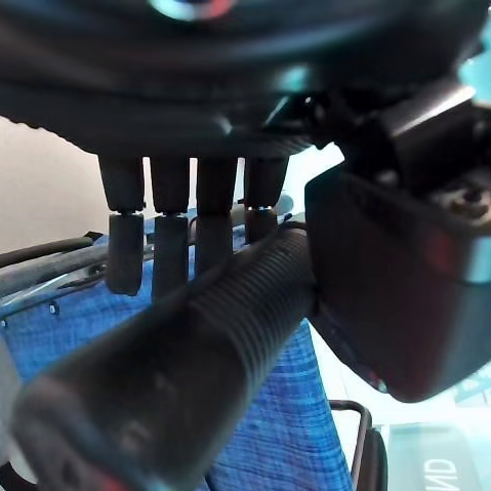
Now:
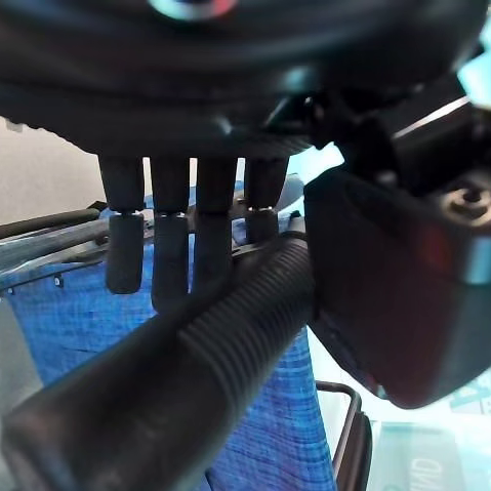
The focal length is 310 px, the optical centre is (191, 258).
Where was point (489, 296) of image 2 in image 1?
on the gripper
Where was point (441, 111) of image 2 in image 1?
moved
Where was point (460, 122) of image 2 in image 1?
on the gripper
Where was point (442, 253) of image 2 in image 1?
on the gripper
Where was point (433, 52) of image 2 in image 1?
on the gripper
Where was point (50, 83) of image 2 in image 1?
on the gripper
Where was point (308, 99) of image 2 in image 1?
on the gripper
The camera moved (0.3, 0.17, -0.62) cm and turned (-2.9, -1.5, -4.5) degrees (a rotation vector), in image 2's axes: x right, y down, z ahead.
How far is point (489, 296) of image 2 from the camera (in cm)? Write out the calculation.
Same point in image 1: it moves with the camera, so can't triangulate
Estimated depth ≈ 5.1 cm
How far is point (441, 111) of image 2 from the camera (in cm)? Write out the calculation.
Same point in image 1: it moved, so can't triangulate
Estimated depth ≈ 5.1 cm
